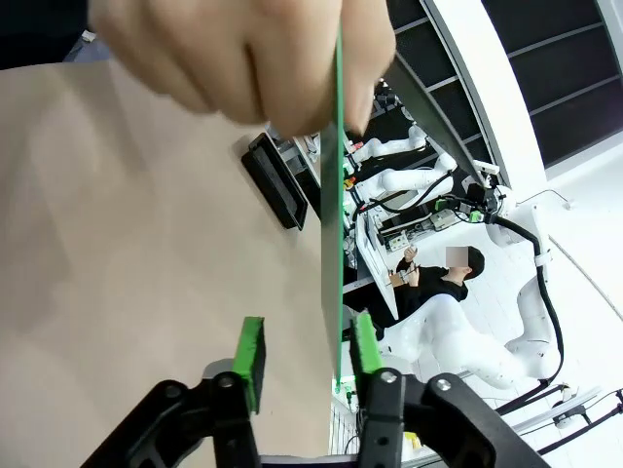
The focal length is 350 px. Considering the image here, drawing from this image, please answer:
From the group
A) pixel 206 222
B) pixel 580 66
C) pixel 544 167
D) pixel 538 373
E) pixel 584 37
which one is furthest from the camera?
pixel 544 167

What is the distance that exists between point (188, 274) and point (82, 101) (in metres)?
0.219

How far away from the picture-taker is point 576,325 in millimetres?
2681

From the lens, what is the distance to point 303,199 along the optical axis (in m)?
0.778

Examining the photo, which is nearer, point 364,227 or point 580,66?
point 364,227

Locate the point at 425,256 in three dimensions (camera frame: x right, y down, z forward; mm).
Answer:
(1634, 250, 4854)

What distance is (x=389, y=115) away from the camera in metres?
4.491

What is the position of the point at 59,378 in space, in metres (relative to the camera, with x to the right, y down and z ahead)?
(-0.165, 0.092, 0.178)

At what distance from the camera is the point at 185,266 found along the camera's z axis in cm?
36.0

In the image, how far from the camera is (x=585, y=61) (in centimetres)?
356.2

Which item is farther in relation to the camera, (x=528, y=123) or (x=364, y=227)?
(x=528, y=123)

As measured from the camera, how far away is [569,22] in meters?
3.309

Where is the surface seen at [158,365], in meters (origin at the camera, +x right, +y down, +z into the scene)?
(-0.129, 0.106, 0.266)

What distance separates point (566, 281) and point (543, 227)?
3.260 metres

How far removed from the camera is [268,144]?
0.719 metres

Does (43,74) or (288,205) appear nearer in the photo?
(43,74)

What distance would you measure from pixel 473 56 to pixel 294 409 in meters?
4.821

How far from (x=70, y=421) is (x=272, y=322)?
325 millimetres

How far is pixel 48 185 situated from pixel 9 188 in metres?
0.039

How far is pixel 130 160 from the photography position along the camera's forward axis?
34.1 cm

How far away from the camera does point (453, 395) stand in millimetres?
94

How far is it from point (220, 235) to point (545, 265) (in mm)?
848

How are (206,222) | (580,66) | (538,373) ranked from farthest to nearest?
1. (580,66)
2. (538,373)
3. (206,222)
